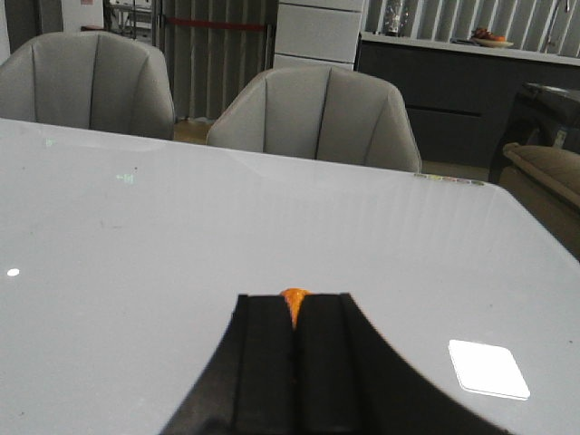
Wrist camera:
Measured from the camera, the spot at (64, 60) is 115.6 centimeters away.
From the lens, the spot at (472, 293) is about 51.1 centimeters away.
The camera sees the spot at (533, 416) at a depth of 35.2 centimeters.
